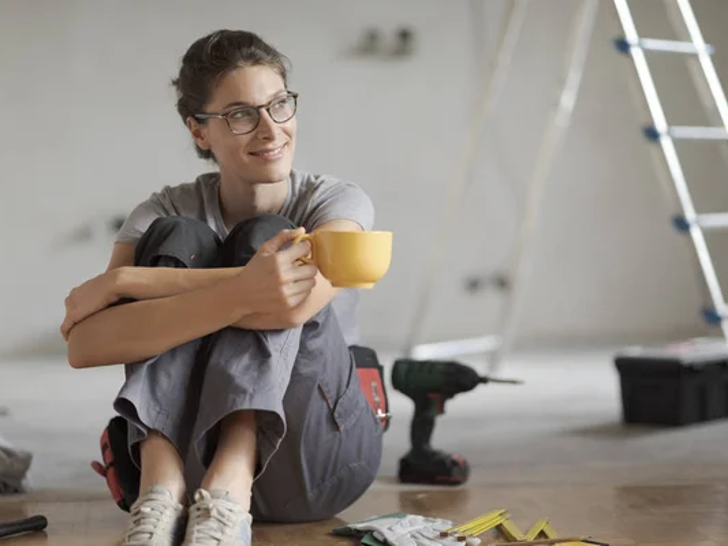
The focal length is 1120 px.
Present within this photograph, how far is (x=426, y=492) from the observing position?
2374 mm

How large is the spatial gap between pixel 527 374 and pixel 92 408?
1.82 metres

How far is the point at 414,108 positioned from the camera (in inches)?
238

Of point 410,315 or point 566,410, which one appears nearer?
point 566,410

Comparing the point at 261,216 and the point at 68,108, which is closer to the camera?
the point at 261,216

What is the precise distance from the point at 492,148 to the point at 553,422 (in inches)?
114

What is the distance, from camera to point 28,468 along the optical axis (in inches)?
97.0

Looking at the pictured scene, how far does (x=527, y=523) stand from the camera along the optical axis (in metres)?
2.01

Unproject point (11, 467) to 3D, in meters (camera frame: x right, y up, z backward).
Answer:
(-0.77, -0.42, -2.44)

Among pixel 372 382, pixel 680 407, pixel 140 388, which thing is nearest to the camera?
pixel 140 388

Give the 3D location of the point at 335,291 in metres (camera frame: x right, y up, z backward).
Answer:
(-0.05, -0.03, -1.77)

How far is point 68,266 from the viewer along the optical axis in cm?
582

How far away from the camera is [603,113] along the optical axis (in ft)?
20.3

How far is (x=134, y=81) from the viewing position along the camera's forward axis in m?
5.84

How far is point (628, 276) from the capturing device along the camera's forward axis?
20.5ft

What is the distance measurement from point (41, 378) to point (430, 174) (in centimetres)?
237

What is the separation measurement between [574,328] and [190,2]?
2.72 metres

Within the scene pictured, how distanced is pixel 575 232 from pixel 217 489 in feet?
15.8

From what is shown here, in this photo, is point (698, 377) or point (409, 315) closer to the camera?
point (698, 377)

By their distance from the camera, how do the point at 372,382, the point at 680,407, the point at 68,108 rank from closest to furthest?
the point at 372,382 → the point at 680,407 → the point at 68,108

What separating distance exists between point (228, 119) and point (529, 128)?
14.5 ft

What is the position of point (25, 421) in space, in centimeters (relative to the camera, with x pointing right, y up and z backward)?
(-110, -48, -363)

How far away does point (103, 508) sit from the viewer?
7.33 ft
